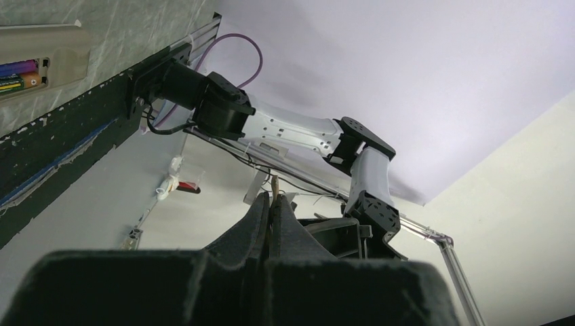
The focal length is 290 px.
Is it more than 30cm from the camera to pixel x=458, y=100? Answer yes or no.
Yes

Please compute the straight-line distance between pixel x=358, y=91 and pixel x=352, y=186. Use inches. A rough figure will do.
Approx. 15in

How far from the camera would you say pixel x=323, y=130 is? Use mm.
Approx. 534mm

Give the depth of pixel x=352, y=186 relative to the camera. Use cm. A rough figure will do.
Approx. 48cm

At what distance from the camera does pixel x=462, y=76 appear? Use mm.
Approx. 727mm

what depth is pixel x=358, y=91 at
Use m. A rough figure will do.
Approx. 0.76m

